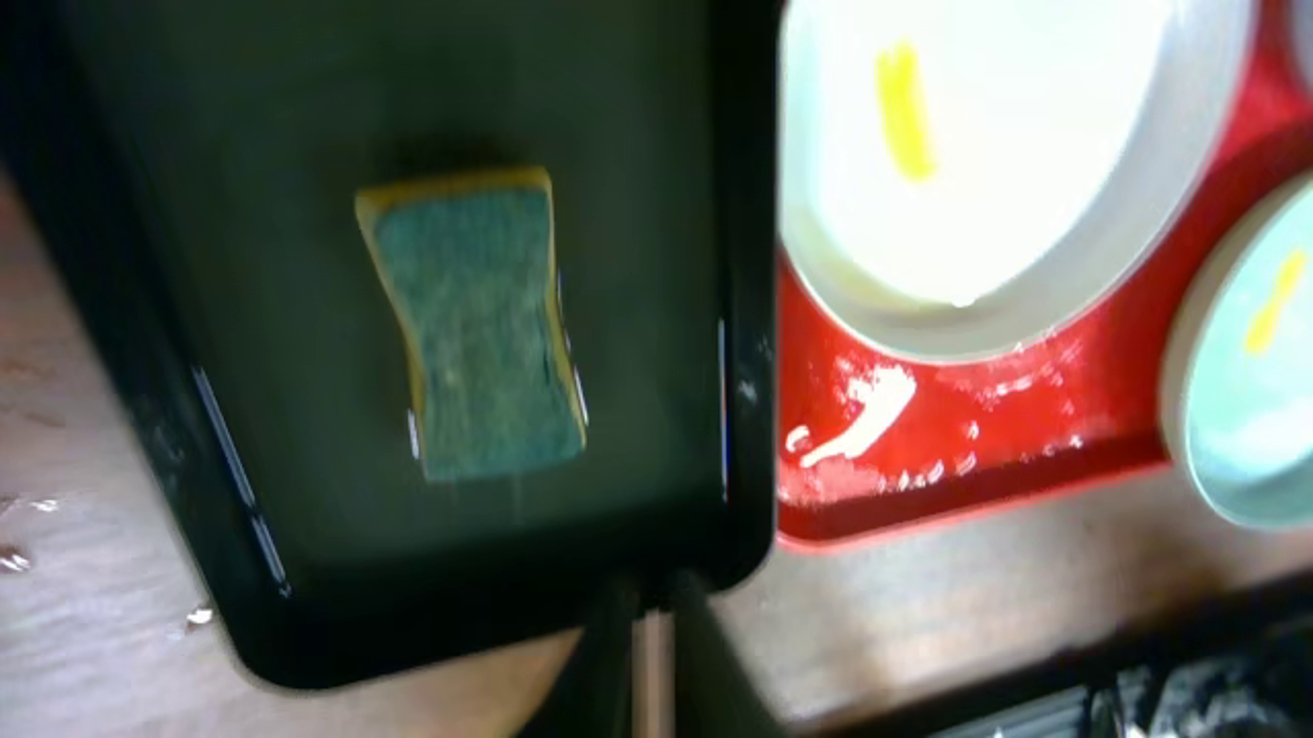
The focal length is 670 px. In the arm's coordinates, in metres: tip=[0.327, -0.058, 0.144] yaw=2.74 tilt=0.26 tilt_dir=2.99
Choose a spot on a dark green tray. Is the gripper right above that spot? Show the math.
Dark green tray: at (208, 115)
Going straight down, the gripper lands at: (555, 325)
Error right in the image: about -0.092 m
Error up in the image: about 0.061 m
Image right, in the arm's axes = (cos(yaw), sin(yaw)) = (cos(2.74), sin(2.74)) = (-0.920, 0.391)
Image up, in the arm's axes = (-sin(yaw), cos(yaw)) = (-0.391, -0.920)
Move = error right * image right + error up * image up = -0.092 * (-0.920, 0.391) + 0.061 * (-0.391, -0.920) = (0.061, -0.092) m
Target = tip + move = (0.327, -0.058) + (0.061, -0.092) = (0.388, -0.150) m
Distance to move = sqrt(0.061^2 + (-0.092)^2) = 0.110 m
Lined up (within 0.02 m)? 0.110 >= 0.02, so no
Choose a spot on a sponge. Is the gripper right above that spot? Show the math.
Sponge: at (458, 228)
Going straight down, the gripper lands at: (555, 325)
Error right in the image: about -0.027 m
Error up in the image: about 0.032 m
Image right, in the arm's axes = (cos(yaw), sin(yaw)) = (cos(2.74), sin(2.74)) = (-0.920, 0.391)
Image up, in the arm's axes = (-sin(yaw), cos(yaw)) = (-0.391, -0.920)
Move = error right * image right + error up * image up = -0.027 * (-0.920, 0.391) + 0.032 * (-0.391, -0.920) = (0.012, -0.040) m
Target = tip + move = (0.327, -0.058) + (0.012, -0.040) = (0.339, -0.098) m
Distance to move = sqrt(0.012^2 + (-0.040)^2) = 0.042 m
Lined up (within 0.02 m)? 0.042 >= 0.02, so no
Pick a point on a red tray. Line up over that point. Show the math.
Red tray: at (1022, 427)
Going straight down, the gripper lands at: (555, 325)
Error right in the image: about 0.221 m
Error up in the image: about -0.076 m
Image right, in the arm's axes = (cos(yaw), sin(yaw)) = (cos(2.74), sin(2.74)) = (-0.920, 0.391)
Image up, in the arm's axes = (-sin(yaw), cos(yaw)) = (-0.391, -0.920)
Move = error right * image right + error up * image up = 0.221 * (-0.920, 0.391) + (-0.076) * (-0.391, -0.920) = (-0.174, 0.156) m
Target = tip + move = (0.327, -0.058) + (-0.174, 0.156) = (0.153, 0.098) m
Distance to move = sqrt((-0.174)^2 + 0.156^2) = 0.234 m
Lined up before moving (within 0.02 m)? 0.234 >= 0.02, so no
